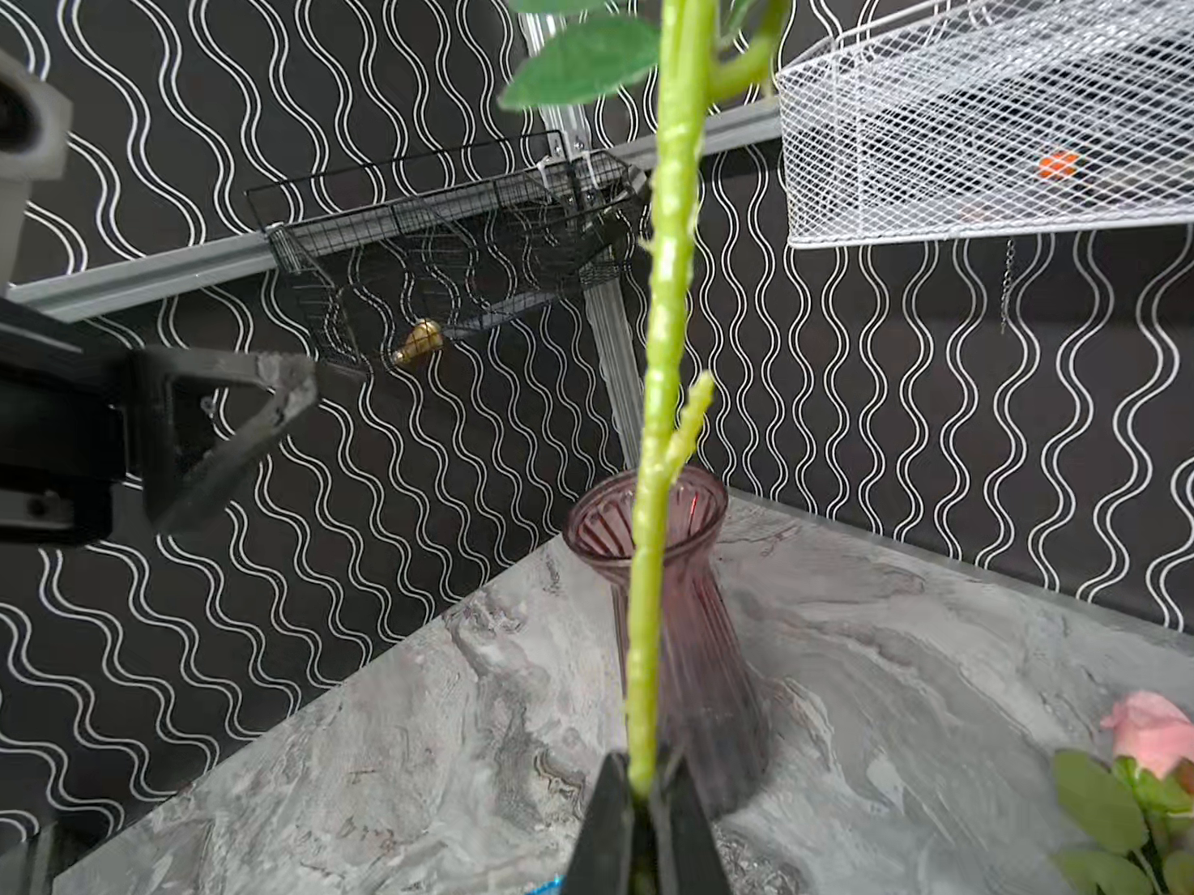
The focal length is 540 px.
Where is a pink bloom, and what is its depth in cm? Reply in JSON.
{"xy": [1159, 737], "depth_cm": 31.9}
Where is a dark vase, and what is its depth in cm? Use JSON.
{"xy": [710, 713], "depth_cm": 34.7}
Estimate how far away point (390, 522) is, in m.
0.648
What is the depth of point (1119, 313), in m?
0.404
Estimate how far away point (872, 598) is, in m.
0.521
